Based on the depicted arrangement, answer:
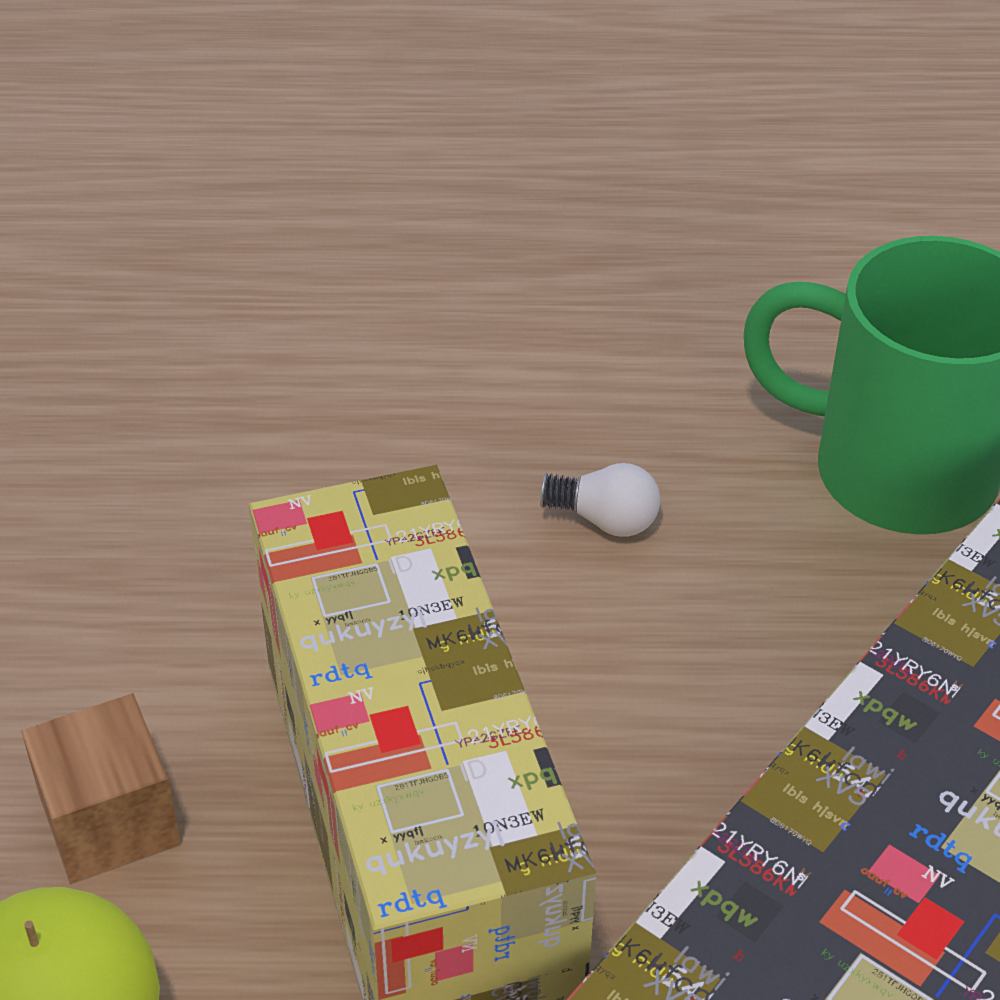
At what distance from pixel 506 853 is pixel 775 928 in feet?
0.282

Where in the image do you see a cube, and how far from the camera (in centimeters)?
(102, 787), 62.5 centimeters

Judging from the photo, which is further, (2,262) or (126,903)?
(2,262)

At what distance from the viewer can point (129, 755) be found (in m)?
0.634

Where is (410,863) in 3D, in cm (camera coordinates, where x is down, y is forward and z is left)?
(10.1, 54.8, 2.5)

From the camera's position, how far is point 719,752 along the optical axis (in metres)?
0.683

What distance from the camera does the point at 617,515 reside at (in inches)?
28.92

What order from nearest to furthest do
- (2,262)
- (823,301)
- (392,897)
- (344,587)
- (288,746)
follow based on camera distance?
(392,897), (344,587), (288,746), (823,301), (2,262)

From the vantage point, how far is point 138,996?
0.571 metres

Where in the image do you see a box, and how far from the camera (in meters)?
[419,749], 0.575 meters

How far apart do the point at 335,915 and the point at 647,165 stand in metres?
0.417

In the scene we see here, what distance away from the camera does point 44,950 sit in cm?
56.2

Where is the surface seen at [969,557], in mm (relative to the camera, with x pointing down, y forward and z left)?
(20, 676, -160)

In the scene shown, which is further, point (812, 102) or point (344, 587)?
point (812, 102)

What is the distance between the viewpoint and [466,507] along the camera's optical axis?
76.3 cm

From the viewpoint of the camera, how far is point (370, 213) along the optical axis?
0.888 m

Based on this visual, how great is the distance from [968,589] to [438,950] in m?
0.229

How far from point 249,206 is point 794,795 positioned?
0.414m

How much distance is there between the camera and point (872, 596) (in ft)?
2.403
